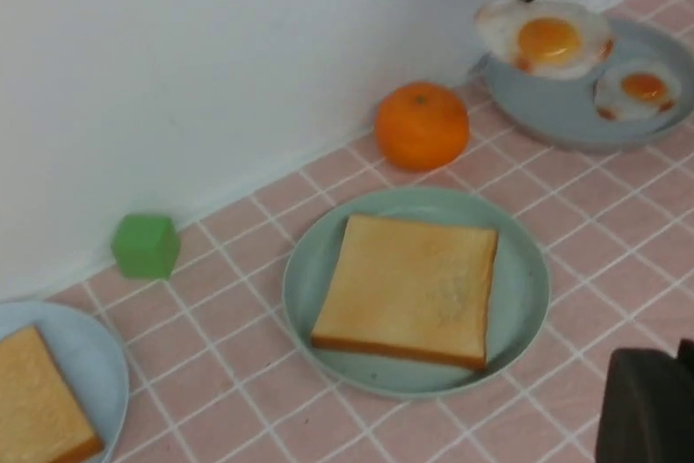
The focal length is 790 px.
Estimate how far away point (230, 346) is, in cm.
55.7
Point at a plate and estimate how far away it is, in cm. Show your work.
Pixel: (399, 379)
Edge pixels: (285, 307), (548, 276)
Size in pixels = √((548 - 285)² + (307 - 276)²) = 265 px
True size ≈ 19.0 cm
Distance = focal length · true size / size in pixels = 790 · 19.0 / 265 = 56.6 cm
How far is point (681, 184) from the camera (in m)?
0.634
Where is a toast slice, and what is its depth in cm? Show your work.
Pixel: (410, 282)
Edge pixels: (332, 278), (488, 300)
Size in pixels = √((488 - 332)² + (300 - 278)²) = 158 px
True size ≈ 10.8 cm
Distance = focal length · true size / size in pixels = 790 · 10.8 / 158 = 54.0 cm
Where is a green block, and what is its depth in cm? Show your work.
Pixel: (145, 240)
Edge pixels: (111, 246), (180, 246)
Size in pixels = 180 - 111 = 69 px
True size ≈ 5.3 cm
Distance = focal length · true size / size in pixels = 790 · 5.3 / 69 = 60.7 cm
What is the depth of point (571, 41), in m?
0.481
